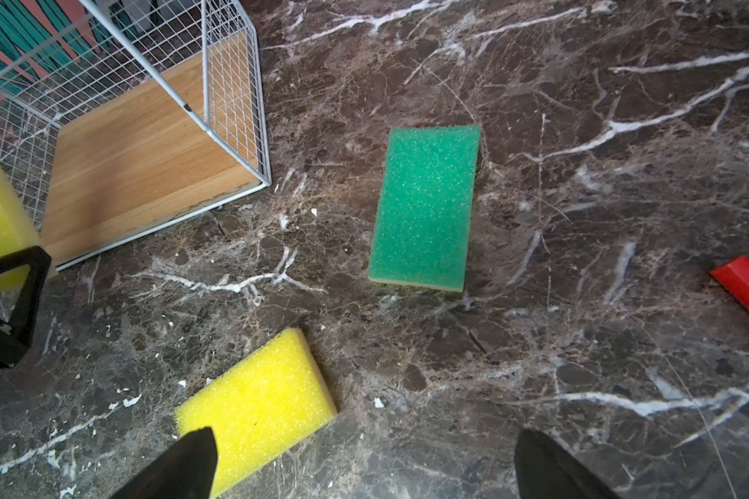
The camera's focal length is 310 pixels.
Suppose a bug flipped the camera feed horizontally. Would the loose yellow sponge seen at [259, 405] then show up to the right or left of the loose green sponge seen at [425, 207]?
right

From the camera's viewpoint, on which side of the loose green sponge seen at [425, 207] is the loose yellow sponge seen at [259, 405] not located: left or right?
right

